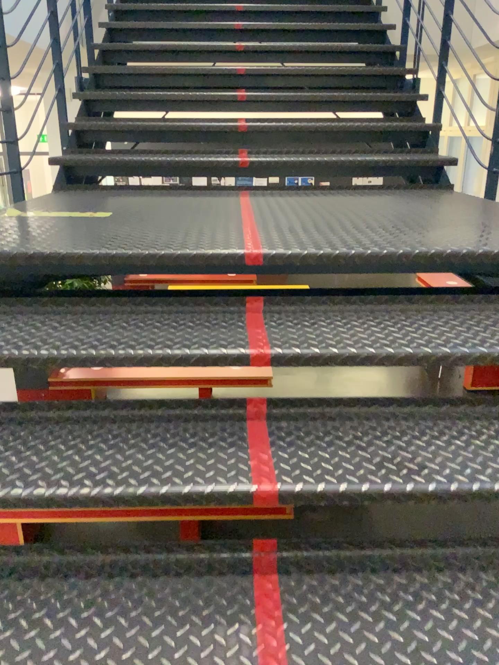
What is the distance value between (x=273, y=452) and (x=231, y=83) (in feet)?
10.0

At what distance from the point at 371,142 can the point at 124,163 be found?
1396mm

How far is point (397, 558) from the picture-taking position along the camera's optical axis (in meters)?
1.12

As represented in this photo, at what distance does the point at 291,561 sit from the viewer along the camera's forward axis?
1.12 metres

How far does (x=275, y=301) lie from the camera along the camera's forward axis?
1.58m

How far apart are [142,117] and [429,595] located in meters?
3.02

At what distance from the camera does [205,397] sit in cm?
136

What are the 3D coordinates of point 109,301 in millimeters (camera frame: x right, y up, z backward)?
(-395, 68, -1564)

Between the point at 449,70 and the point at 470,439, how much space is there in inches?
104

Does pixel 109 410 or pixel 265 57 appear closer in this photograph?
pixel 109 410

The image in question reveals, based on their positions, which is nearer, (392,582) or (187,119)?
(392,582)

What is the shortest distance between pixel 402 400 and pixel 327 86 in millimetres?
2808

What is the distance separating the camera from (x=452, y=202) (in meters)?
2.33

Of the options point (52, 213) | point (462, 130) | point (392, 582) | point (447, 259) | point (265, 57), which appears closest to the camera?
point (392, 582)

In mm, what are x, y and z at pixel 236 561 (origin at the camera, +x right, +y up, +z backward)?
(-25, -486, -1137)

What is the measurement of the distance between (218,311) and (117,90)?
2518mm

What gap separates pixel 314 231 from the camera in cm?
182

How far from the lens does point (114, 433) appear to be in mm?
1259

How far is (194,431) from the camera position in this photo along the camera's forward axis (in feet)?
4.18

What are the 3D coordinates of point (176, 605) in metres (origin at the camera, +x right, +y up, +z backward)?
(-0.13, -0.52, -1.02)

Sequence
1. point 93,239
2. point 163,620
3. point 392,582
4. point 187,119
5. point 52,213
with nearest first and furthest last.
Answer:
point 163,620 < point 392,582 < point 93,239 < point 52,213 < point 187,119

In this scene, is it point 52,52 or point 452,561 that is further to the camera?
point 52,52

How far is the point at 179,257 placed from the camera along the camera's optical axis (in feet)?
5.10
